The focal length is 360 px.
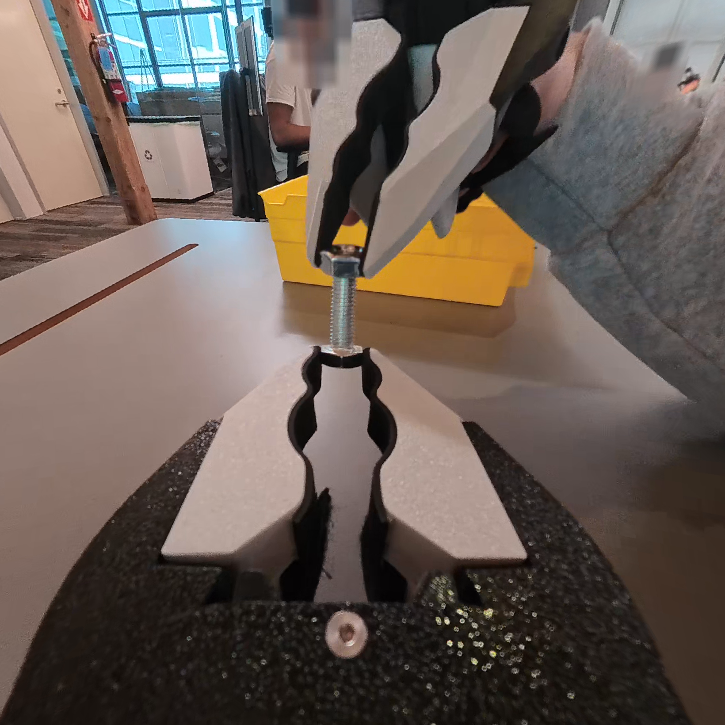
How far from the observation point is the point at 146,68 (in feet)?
16.016

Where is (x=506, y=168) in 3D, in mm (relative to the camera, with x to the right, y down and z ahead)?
(60, -80, 161)

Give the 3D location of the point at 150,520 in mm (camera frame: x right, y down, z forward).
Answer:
(-41, 31, 64)

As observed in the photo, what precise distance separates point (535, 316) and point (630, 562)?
26.8 cm

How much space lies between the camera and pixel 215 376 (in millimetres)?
292

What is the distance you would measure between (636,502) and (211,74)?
256.17 inches

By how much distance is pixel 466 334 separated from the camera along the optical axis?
359 mm

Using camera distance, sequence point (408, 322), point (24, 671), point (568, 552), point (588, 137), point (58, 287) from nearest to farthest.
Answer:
point (24, 671), point (568, 552), point (588, 137), point (408, 322), point (58, 287)

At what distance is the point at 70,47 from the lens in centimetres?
260.9

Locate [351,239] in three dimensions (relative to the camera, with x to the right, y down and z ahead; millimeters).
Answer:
(-14, -134, 408)

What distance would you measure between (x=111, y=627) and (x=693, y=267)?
0.268 m

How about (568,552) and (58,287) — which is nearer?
(568,552)

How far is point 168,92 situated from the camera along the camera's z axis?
468.3 centimetres

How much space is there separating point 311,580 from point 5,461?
0.212 m

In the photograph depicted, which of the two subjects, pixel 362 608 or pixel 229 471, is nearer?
pixel 362 608

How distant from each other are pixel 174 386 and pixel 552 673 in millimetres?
294

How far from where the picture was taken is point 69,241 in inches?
112.22

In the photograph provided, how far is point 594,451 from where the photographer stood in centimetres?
23.5

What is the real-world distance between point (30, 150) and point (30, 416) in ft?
15.981

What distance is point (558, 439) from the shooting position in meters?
0.243

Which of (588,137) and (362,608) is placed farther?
(588,137)

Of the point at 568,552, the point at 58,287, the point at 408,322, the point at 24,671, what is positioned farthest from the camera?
the point at 58,287

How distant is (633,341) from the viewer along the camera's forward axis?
234 millimetres
